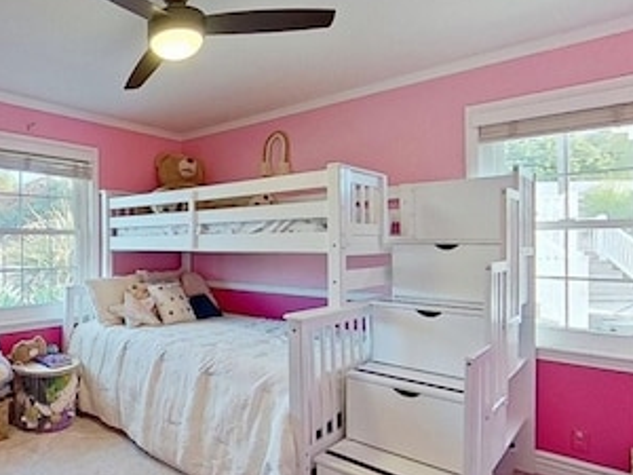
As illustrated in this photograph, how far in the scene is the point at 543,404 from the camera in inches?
119

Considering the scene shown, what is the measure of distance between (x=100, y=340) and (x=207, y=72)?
6.34 ft

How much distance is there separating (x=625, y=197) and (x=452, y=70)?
1178mm

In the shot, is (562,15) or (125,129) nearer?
(562,15)

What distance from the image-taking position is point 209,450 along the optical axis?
232 centimetres

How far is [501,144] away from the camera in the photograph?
10.9 ft

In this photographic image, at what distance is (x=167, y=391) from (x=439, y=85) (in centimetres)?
252

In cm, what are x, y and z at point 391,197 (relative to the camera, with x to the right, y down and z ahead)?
(36, -20, 299)

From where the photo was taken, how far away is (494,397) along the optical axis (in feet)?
7.25

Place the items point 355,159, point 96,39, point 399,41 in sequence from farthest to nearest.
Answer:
1. point 355,159
2. point 399,41
3. point 96,39

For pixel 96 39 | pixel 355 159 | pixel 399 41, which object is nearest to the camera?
pixel 96 39

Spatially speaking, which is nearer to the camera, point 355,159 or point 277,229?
point 277,229

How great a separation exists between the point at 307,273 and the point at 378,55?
1551mm

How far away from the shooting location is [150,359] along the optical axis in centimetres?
274

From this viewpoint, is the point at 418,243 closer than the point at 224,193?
Yes

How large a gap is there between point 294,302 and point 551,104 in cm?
200

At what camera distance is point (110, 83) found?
3.20m

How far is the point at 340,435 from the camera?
7.55 ft

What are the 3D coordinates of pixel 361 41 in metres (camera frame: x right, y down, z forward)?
(0.18, -1.04, 2.99)

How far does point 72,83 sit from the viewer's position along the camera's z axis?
10.3ft

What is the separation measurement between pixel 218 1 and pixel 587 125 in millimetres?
2014

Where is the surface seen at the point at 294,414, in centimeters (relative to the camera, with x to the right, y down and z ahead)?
(-11, 78, 205)

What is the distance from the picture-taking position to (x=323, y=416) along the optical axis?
2.19 m
